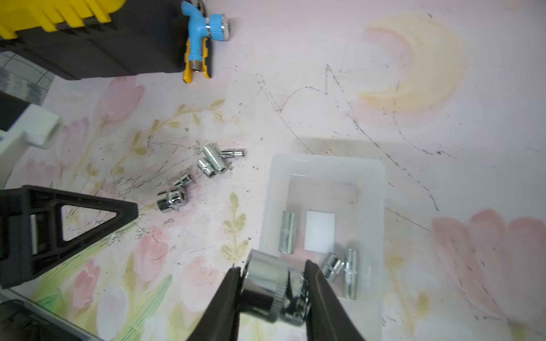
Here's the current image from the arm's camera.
1. Which is the more faraway one, the spot at (x=431, y=276) or the spot at (x=428, y=131)?
The spot at (x=428, y=131) is the farther one.
2. Which is the more faraway one, the spot at (x=102, y=314) or the spot at (x=465, y=110)?
The spot at (x=102, y=314) is the farther one.
3. Which is the more faraway one, the spot at (x=429, y=41) or the spot at (x=300, y=325)?
The spot at (x=429, y=41) is the farther one.
4. Please verify whether the lens is less than 20 inches from the spot at (x=311, y=253). Answer yes or no.
Yes
5. Distance of the spot at (x=429, y=41) relative to the spot at (x=311, y=253)? Measure in inches.
Looks like 12.6 inches.
6. Measure the spot at (x=300, y=325) to the spot at (x=431, y=276), straight line. Measure in inches.
Somewhere around 8.9 inches.
7. Length of the straight line joining the spot at (x=428, y=131) and the spot at (x=465, y=110)? Measure in inches.
About 2.0 inches.
